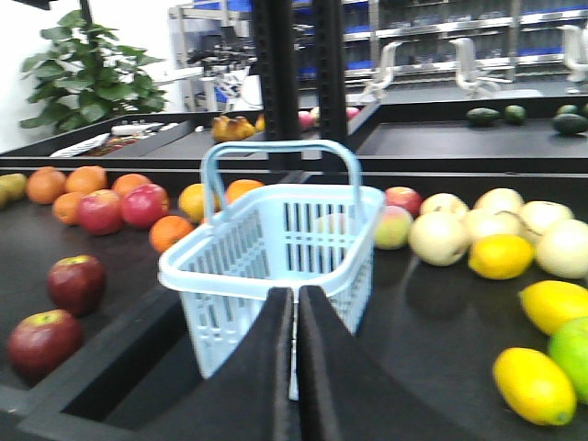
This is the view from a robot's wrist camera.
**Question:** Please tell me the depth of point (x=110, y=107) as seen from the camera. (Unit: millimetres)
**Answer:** 2810 millimetres

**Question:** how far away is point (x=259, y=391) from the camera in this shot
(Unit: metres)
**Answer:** 0.071 metres

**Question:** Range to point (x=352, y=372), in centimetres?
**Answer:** 7.7 centimetres

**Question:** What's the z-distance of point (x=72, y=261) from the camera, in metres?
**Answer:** 0.660 metres

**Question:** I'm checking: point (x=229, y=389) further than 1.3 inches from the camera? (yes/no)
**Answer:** yes

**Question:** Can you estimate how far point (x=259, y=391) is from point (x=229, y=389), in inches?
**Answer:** 0.2 inches

